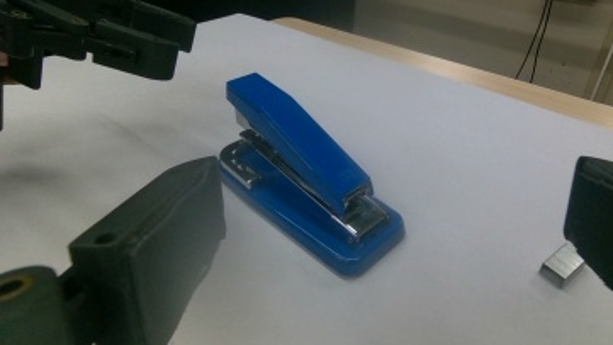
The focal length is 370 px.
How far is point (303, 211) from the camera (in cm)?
20.9
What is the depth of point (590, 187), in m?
0.078
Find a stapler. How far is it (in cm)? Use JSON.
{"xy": [291, 170], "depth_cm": 21.7}
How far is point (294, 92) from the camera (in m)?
0.363
